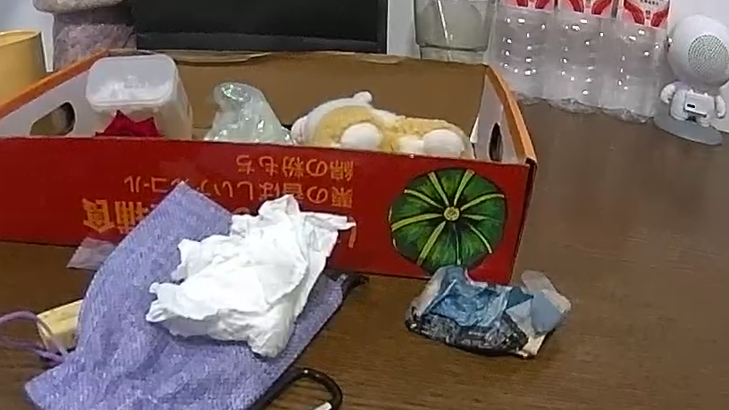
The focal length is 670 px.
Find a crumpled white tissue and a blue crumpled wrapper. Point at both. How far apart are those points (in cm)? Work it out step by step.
Crumpled white tissue: pixel (254, 280), depth ~ 27.1 cm
Blue crumpled wrapper: pixel (486, 315), depth ~ 29.6 cm
Gap in the image plane ~ 10.6 cm
Depth gap = 29.6 - 27.1 = 2.5 cm
Distance = sqrt(gap in the image plane**2 + depth gap**2) = sqrt(10.6**2 + 2.5**2) = 10.9 cm
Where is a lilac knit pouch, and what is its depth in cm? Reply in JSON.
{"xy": [146, 360], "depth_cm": 25.8}
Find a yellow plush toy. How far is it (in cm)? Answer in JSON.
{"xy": [379, 128], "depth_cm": 40.2}
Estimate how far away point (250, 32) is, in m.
0.640
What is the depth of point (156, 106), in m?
0.441
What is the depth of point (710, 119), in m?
0.604
